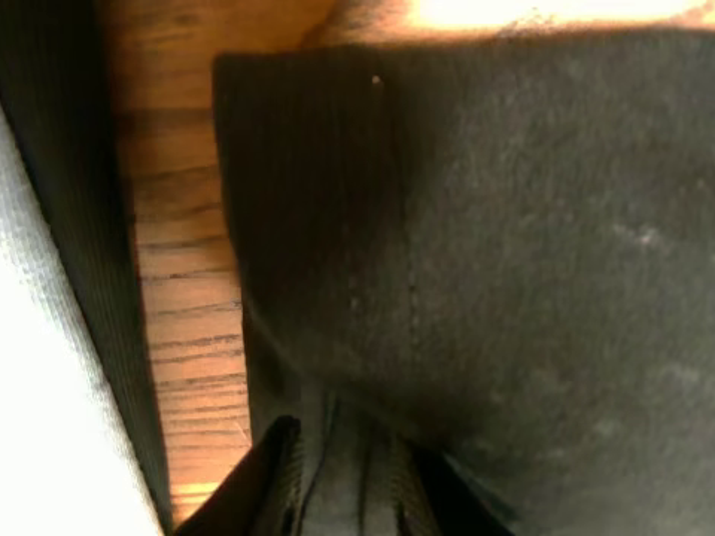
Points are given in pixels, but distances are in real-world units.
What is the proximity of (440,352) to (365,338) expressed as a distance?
14mm

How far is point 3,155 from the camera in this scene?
63mm

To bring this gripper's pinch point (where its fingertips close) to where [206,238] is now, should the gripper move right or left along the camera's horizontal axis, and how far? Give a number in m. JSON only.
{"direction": "left", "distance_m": 0.025}

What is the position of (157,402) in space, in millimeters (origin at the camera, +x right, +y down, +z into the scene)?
(-46, 31, 109)

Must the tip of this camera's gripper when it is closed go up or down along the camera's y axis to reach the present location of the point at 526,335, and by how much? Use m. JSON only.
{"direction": "up", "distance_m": 0.021}

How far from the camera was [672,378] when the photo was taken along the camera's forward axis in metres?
0.09

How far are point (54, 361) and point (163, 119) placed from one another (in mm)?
47

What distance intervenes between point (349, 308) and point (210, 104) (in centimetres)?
4.2

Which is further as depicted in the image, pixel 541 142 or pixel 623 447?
pixel 623 447

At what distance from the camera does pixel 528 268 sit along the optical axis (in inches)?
3.36

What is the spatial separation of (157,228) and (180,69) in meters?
0.03

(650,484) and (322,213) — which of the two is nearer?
(322,213)

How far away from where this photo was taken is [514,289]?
0.09 m

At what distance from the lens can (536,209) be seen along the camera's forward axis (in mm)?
81

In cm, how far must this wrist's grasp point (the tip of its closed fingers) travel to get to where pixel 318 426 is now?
0.7

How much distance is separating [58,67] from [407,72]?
0.05 m

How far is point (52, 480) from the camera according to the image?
0.10 meters

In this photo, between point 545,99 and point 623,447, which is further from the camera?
point 623,447

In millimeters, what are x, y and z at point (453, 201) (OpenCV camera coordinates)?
(16, -11, 81)

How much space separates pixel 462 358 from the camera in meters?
0.09

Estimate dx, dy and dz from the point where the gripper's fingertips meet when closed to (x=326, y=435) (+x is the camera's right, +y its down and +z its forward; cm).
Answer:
(-0.4, 0.1, 0.4)

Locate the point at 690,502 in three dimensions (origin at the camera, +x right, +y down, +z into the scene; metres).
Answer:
(0.072, 0.051, 0.105)

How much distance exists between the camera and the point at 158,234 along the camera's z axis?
0.09 meters

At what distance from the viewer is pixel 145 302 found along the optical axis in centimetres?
9.4
